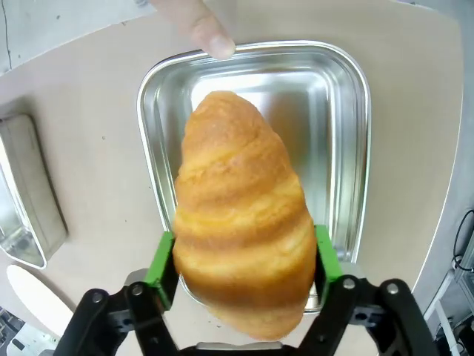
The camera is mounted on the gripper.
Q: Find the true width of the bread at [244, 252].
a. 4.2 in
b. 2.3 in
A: b. 2.3 in
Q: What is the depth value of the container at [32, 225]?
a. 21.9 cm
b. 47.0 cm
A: a. 21.9 cm
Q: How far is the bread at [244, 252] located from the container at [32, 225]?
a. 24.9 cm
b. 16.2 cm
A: a. 24.9 cm
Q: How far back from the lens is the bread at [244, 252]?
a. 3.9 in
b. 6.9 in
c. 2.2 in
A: a. 3.9 in
